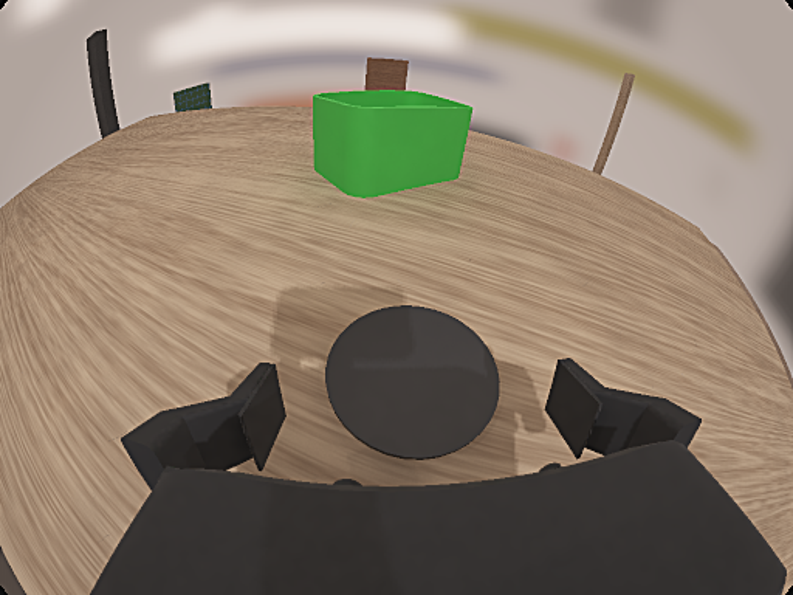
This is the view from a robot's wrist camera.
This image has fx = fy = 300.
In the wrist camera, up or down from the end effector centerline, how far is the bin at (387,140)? up 4.8 inches
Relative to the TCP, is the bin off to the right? no
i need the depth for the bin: 10.0 inches
